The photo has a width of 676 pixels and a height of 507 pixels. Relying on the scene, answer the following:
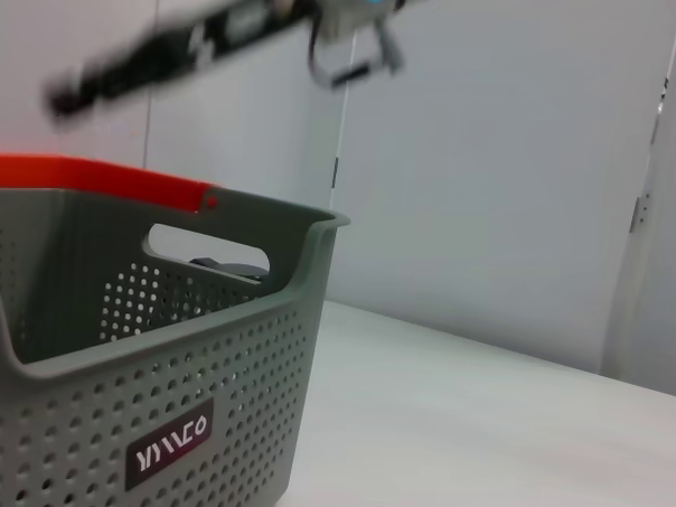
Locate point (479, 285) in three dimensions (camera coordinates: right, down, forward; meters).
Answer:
(0.192, 0.044, 0.924)

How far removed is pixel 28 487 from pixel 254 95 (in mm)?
582

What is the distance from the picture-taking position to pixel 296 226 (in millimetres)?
473

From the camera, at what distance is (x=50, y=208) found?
1.709ft

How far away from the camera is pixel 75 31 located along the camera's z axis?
528mm

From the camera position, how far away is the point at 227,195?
50.1 centimetres

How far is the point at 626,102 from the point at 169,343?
729 mm

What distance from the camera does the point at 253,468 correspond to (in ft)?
1.273

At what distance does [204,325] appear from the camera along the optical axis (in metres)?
0.296

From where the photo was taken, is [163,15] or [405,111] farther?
[405,111]

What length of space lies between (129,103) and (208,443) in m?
0.362

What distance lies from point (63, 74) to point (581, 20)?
0.610 metres

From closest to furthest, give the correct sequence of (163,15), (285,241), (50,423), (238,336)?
(50,423) → (238,336) → (285,241) → (163,15)

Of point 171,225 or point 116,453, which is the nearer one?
point 116,453

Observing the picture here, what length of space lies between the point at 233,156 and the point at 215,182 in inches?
1.61

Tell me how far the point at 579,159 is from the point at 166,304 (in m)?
0.573

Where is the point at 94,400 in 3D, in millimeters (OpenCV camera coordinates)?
(-91, 55, 256)

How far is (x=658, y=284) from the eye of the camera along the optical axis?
0.846 m

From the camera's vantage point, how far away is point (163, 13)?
60.7cm

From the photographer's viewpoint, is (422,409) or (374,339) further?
(374,339)

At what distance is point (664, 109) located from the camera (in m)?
0.820

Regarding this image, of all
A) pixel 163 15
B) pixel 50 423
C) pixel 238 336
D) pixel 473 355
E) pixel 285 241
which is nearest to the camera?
pixel 50 423

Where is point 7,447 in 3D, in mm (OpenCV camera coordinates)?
(-109, 64, 226)
